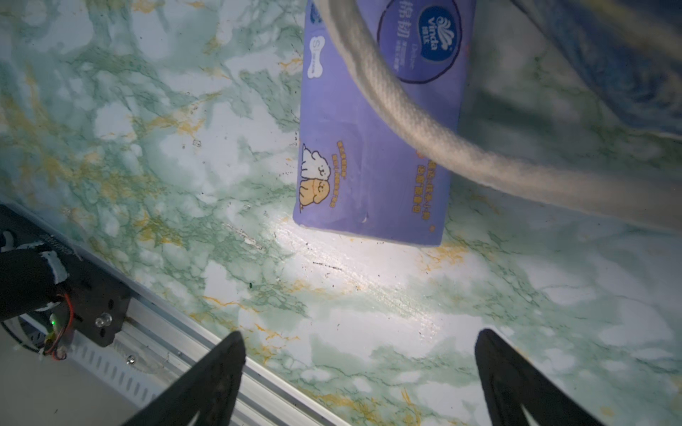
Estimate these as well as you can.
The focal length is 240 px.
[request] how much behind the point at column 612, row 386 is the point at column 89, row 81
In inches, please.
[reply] 2.0 inches.
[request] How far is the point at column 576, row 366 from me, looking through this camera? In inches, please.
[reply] 7.4 inches.
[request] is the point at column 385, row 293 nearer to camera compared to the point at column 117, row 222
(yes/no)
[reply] Yes.
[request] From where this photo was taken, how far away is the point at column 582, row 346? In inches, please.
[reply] 7.3 inches.
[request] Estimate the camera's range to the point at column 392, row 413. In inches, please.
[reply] 8.5 inches.
